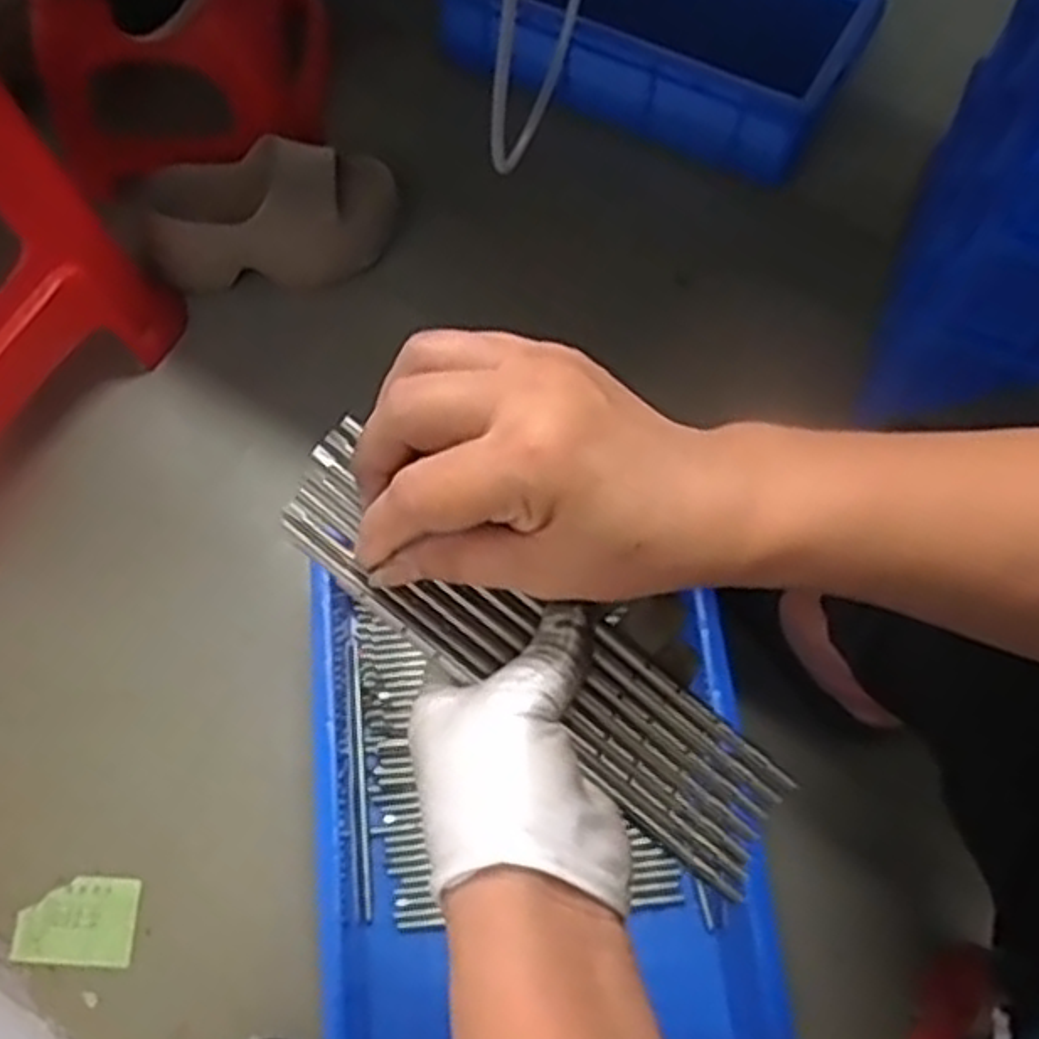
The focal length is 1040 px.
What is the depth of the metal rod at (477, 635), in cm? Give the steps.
Edge pixels: (310, 463), (760, 834)
Real span ~ 20.8 cm
Span in pixels = sqrt((760 - 310)**2 + (834 - 463)**2) = 583 px
Distance = focal length * real span / span in pixels = 1040 * 20.8 / 583 = 37.1 cm
